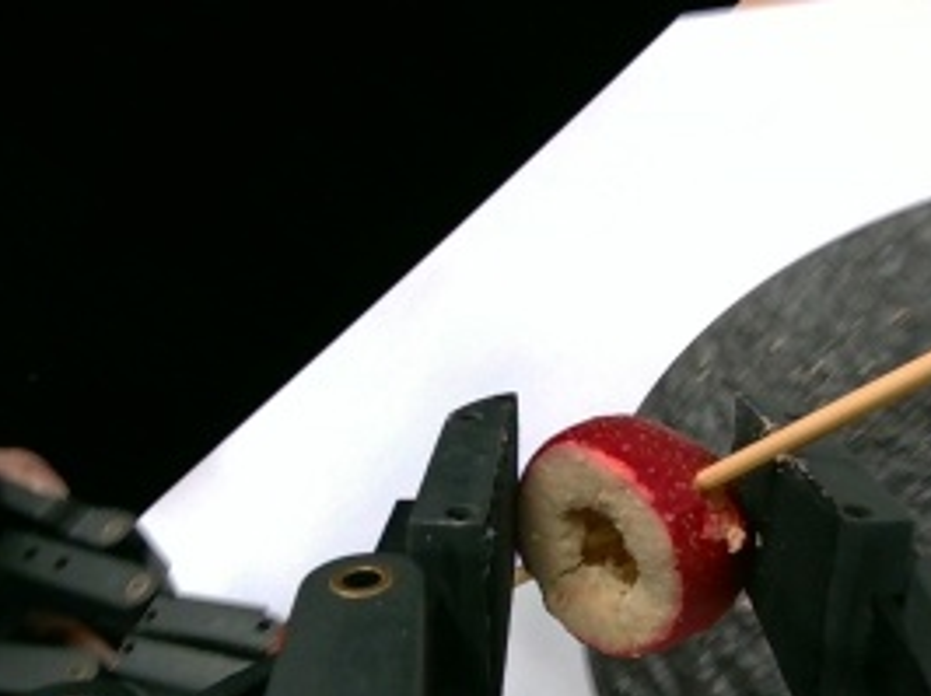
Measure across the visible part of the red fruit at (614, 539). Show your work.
Actual span ≈ 2.5 cm
Edge pixels: (538, 576), (718, 490)
Span in pixels = sqrt((718 - 538)^2 + (576 - 490)^2) = 199 px
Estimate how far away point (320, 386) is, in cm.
47.7
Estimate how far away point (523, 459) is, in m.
0.31
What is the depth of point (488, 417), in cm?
9.8
